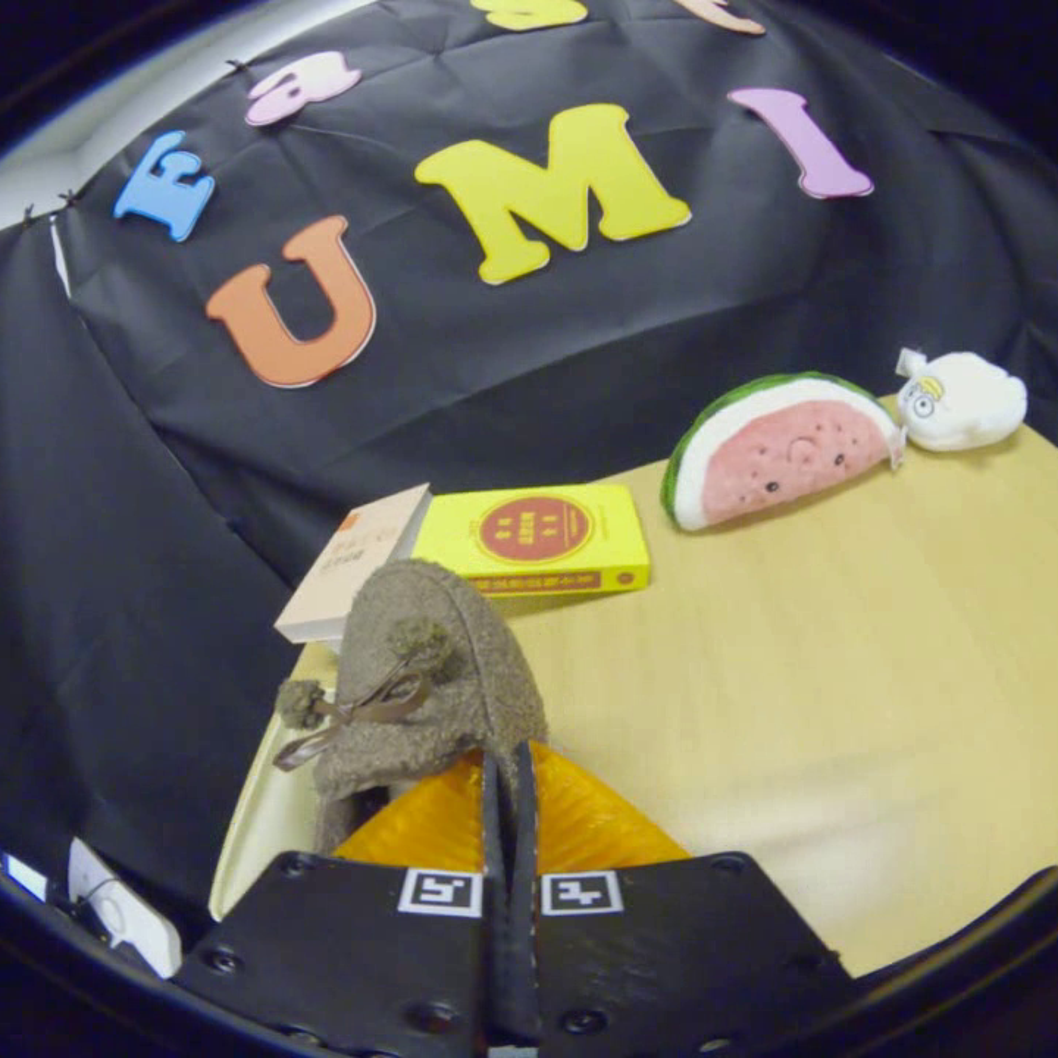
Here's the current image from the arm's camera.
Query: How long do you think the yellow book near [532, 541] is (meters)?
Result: roughly 0.268 meters
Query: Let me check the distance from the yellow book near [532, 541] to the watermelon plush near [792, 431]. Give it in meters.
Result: roughly 0.328 meters
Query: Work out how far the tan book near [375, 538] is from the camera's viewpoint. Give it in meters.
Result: roughly 0.645 meters
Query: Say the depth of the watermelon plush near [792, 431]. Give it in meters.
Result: roughly 0.444 meters
